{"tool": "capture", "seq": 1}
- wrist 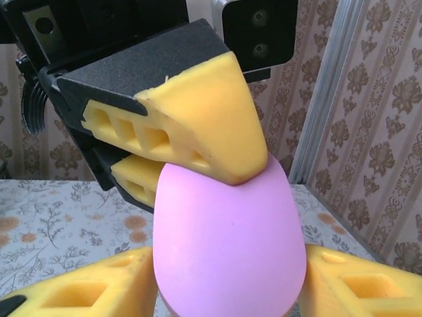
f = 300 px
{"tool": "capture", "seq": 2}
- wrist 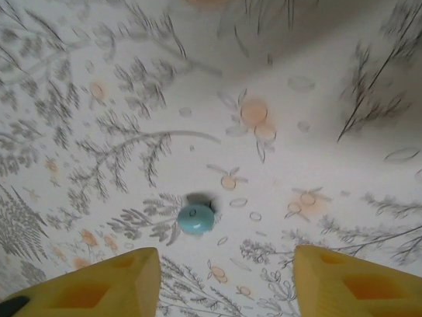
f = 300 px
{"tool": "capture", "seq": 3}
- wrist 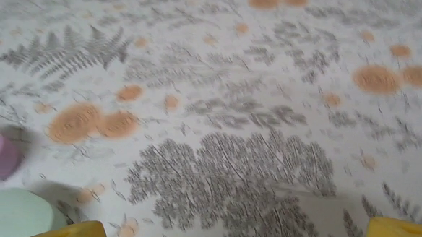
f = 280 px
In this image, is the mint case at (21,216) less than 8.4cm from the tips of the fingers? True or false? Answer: False.
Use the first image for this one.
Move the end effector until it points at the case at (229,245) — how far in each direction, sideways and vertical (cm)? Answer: Needs 0.0cm to the right and 1.7cm up to point at the case at (229,245).
